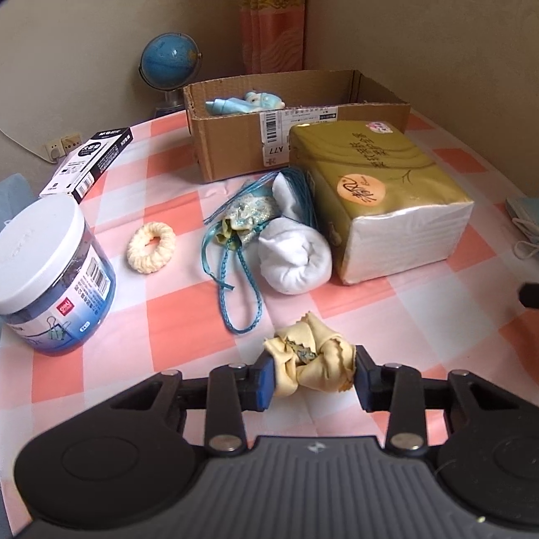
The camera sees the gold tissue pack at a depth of 17.3 cm.
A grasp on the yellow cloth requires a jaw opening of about 3.6 cm.
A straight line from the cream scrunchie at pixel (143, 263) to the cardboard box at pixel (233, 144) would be 13.1 cm long.
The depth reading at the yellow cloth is 13.4 cm.
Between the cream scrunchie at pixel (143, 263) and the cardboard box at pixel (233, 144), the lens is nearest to the cream scrunchie.
